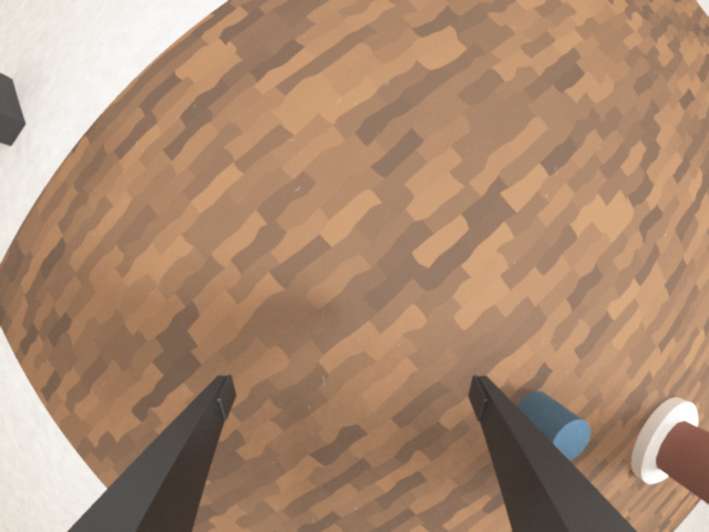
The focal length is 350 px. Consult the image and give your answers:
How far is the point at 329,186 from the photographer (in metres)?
0.215

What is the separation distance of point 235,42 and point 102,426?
330mm

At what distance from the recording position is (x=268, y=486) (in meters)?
0.218

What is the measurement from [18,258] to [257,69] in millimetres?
281

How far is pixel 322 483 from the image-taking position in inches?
8.60

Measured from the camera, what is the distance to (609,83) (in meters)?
0.214

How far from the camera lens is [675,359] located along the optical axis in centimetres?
21.8

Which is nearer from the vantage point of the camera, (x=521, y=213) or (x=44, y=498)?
(x=521, y=213)

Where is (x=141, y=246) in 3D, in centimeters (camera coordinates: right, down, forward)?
(-15.3, -1.4, 21.5)

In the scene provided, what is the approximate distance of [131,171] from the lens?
0.704ft

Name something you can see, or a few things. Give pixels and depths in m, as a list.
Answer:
- cylinder [556,422]: 0.171 m

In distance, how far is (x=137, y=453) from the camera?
0.218 m

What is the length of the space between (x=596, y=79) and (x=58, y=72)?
68.22 inches

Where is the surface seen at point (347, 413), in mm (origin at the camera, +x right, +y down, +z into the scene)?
(-5, 99, 218)

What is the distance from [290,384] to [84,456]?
9.13 inches

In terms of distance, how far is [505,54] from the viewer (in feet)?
0.702

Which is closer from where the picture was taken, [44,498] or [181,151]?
[181,151]
